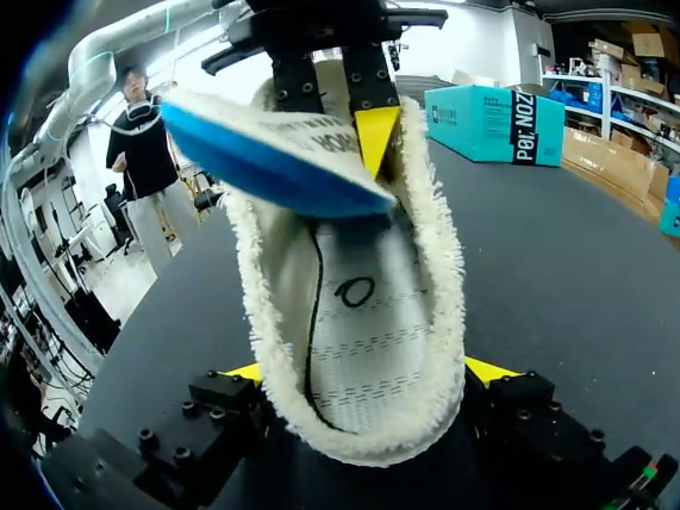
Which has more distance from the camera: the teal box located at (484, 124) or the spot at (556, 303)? teal box located at (484, 124)
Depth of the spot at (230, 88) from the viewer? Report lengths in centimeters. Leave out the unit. 260.7
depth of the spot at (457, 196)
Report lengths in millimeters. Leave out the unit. 265
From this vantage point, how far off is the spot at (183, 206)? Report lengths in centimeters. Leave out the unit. 145.8
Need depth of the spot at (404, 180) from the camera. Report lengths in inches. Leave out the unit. 3.7
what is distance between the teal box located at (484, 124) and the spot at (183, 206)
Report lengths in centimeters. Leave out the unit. 173.5
